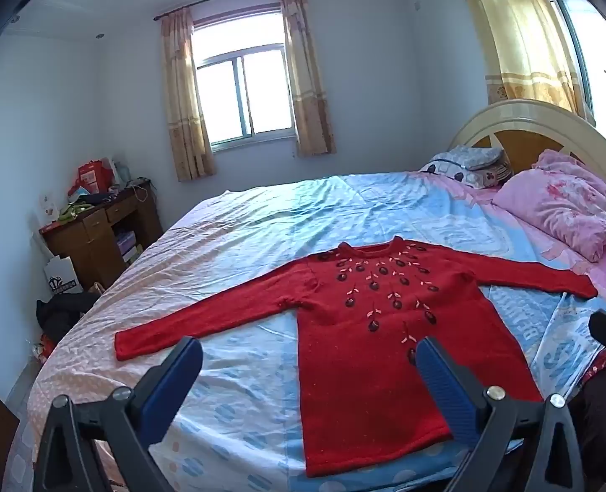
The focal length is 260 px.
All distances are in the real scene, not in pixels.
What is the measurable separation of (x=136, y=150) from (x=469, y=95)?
9.954 ft

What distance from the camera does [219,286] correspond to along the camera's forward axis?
1.874 feet

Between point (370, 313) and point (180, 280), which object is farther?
point (180, 280)

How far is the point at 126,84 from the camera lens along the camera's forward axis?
1856 mm

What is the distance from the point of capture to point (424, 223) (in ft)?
2.47

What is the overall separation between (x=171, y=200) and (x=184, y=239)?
71.88 inches

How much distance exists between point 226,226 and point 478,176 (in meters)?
1.32

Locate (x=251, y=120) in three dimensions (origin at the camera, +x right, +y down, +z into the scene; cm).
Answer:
(-49.3, -120.7, 222.8)

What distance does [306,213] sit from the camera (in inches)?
38.17

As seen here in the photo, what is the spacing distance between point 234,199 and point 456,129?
1755 millimetres

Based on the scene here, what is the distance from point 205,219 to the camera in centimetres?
111.8

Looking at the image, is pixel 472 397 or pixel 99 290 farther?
pixel 99 290

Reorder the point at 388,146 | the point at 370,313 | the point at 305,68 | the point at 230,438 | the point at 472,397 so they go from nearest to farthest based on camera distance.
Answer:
the point at 472,397 → the point at 230,438 → the point at 370,313 → the point at 305,68 → the point at 388,146

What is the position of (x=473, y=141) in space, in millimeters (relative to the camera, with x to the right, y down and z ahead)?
(1179, -756, 1400)

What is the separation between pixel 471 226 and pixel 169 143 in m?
2.55

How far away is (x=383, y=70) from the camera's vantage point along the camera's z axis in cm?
198.6

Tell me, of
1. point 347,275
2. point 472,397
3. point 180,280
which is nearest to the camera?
point 472,397

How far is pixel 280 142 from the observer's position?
2.25 metres

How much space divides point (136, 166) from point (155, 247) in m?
1.98

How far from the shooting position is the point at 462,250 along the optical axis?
22.31 inches

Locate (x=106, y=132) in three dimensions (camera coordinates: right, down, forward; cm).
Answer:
(-215.2, -130.4, 201.2)

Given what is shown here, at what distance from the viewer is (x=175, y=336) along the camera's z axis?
410 mm

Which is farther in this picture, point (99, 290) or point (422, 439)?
point (99, 290)
